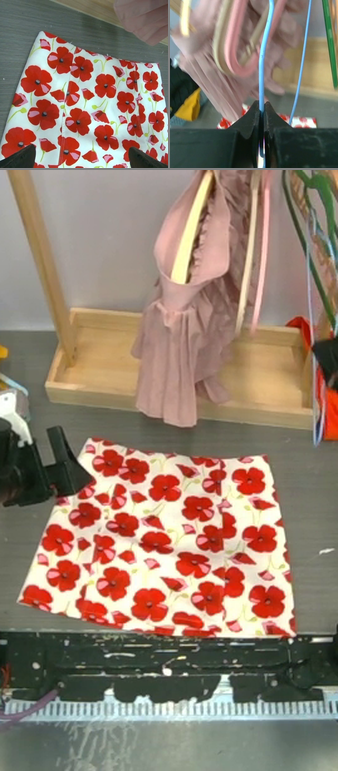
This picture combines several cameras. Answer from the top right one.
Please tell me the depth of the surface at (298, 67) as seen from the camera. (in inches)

24.9 in

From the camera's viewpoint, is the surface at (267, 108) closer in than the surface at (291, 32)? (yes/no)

yes

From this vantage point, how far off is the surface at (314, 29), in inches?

25.5 in

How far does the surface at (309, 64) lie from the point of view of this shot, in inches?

24.3 in

